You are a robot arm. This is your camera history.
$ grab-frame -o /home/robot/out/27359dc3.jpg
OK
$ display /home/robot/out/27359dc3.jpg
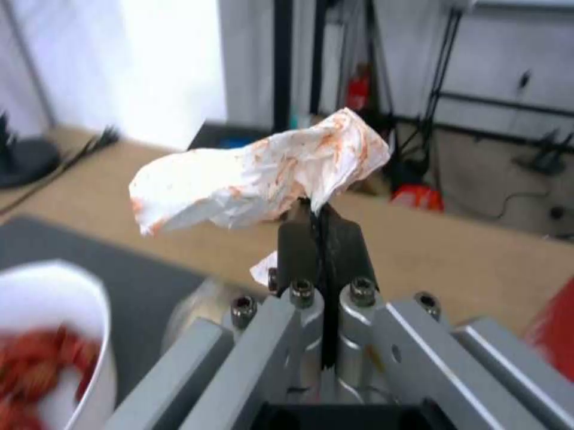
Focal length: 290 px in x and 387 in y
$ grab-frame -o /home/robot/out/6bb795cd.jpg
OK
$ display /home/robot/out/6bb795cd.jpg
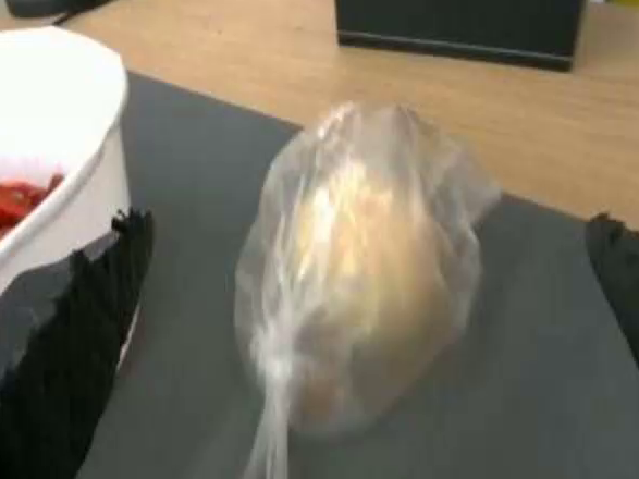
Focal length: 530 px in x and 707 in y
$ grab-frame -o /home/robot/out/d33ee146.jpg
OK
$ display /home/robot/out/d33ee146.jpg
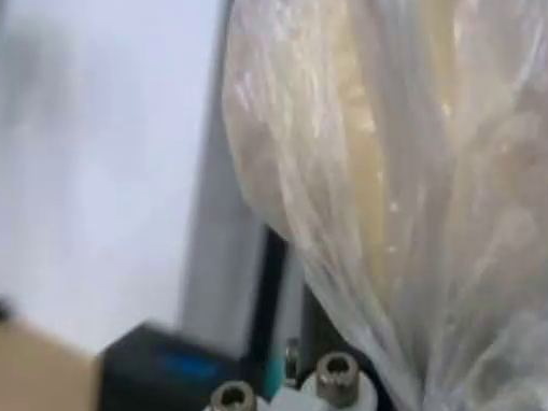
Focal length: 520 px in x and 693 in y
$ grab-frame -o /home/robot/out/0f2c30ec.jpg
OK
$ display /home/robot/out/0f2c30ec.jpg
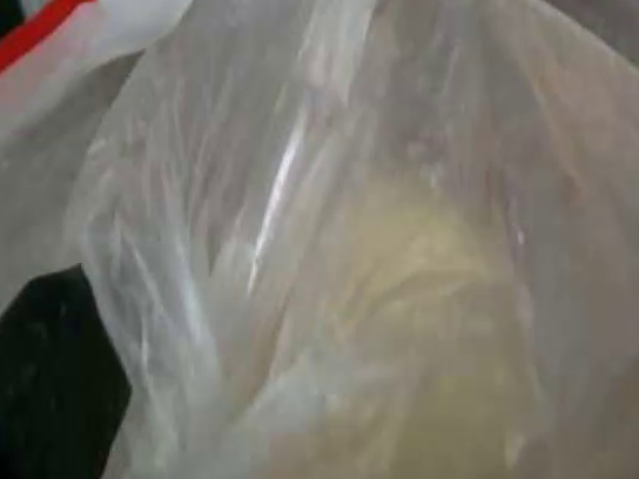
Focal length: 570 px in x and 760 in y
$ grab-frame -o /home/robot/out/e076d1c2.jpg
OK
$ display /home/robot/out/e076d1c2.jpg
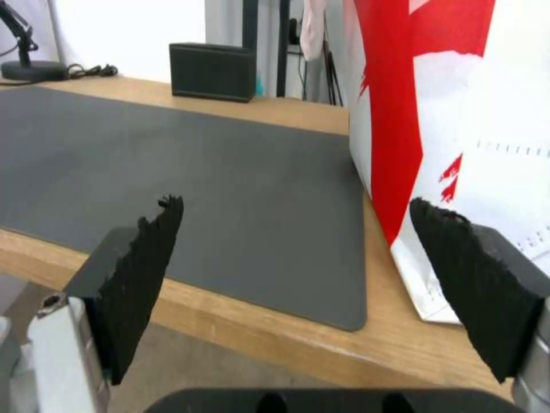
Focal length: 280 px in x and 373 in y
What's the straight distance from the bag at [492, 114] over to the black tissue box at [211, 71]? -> Best guess: 0.647 m.
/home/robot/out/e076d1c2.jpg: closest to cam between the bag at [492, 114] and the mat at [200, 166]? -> It looks like the bag is nearer.
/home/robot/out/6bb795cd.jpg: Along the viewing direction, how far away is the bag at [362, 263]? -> Close to 0.216 m.
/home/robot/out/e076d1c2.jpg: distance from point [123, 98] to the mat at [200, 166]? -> approx 0.428 m
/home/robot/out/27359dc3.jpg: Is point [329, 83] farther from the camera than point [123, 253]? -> Yes
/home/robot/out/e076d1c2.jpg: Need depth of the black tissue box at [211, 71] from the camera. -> Its depth is about 0.704 m.
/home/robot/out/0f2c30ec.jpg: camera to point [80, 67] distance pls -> Estimated at 0.260 m.
